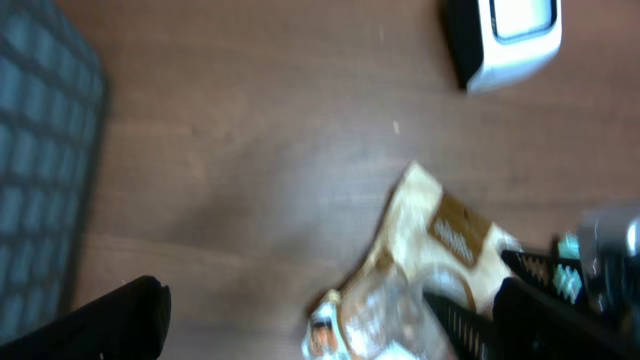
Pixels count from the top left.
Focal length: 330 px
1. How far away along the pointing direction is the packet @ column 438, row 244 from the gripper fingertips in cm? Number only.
20.3
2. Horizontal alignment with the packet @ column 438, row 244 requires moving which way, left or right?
right
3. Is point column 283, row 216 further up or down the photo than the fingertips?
up
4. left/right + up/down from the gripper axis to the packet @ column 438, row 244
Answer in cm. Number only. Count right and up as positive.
[12.0, -13.5]
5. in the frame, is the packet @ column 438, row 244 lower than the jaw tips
no
